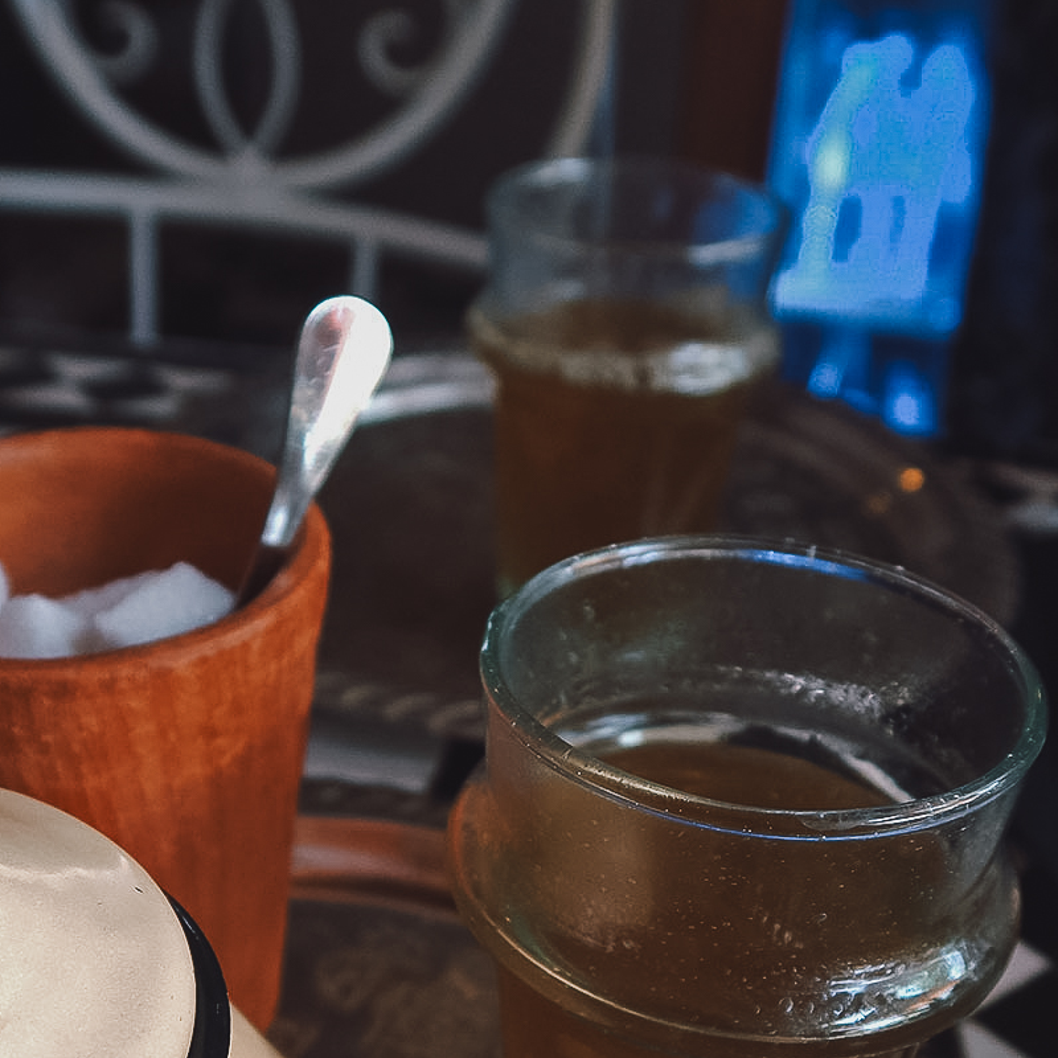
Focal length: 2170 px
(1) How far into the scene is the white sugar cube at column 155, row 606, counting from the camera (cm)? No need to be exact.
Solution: 29 centimeters
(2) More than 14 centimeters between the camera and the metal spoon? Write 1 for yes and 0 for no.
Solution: 1
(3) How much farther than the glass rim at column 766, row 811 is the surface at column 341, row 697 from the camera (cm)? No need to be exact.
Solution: 19 centimeters
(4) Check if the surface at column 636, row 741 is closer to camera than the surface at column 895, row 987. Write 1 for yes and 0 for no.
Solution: 0
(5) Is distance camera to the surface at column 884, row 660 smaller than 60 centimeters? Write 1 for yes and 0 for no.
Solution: 1
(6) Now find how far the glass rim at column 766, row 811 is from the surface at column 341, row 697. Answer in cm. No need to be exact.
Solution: 20 centimeters
